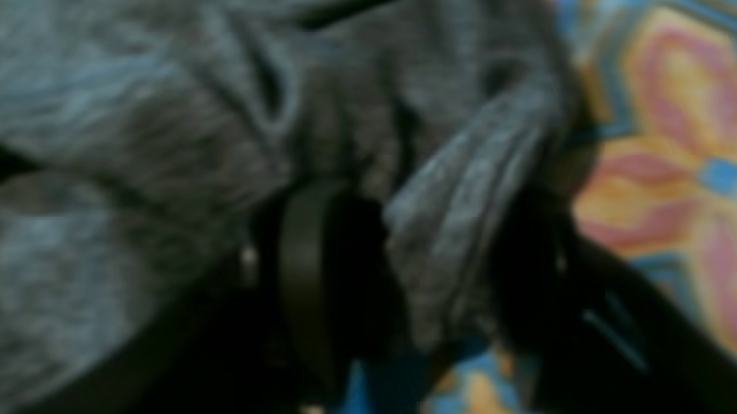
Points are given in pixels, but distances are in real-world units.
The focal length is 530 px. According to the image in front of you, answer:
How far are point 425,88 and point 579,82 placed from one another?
0.038 metres

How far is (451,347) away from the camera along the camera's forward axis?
0.331 feet

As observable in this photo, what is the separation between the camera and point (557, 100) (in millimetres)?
113

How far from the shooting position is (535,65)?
0.114 metres

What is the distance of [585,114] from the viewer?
12.1cm

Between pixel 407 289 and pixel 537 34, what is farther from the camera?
pixel 537 34

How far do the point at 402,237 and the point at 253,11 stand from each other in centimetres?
7.2

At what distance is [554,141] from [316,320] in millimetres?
63

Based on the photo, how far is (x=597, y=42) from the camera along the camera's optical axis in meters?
0.128

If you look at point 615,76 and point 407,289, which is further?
point 615,76

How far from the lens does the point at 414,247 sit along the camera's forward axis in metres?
0.097

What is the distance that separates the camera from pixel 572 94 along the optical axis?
0.120 metres

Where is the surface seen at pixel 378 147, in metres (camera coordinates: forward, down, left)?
(0.116, -0.013, -0.003)

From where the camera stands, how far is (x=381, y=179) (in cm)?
11.4

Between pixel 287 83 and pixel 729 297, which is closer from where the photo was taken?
pixel 729 297

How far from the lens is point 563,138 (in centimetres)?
11.4

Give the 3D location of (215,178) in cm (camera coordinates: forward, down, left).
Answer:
(12.2, -0.6, 3.3)

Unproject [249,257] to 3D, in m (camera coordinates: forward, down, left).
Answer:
(0.086, 0.008, 0.019)

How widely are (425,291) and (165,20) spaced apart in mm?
96

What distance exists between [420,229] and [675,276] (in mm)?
55

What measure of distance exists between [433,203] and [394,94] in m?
0.031
